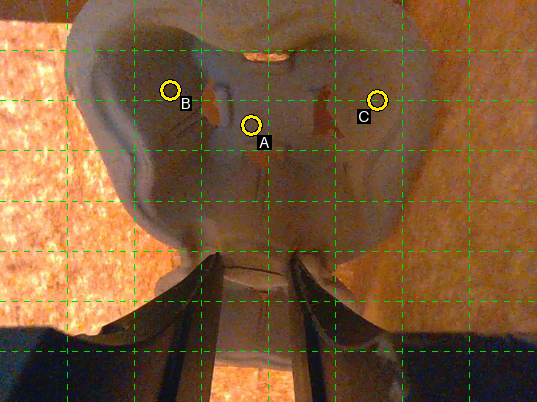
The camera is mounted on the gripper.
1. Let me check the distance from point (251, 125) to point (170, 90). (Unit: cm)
From point (251, 125) to point (170, 90) it is 3.4 cm.
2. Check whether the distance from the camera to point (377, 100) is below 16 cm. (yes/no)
Yes
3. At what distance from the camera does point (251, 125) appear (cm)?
The camera's distance to point (251, 125) comes out to 13.3 cm.
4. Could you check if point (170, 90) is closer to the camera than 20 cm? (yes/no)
Yes
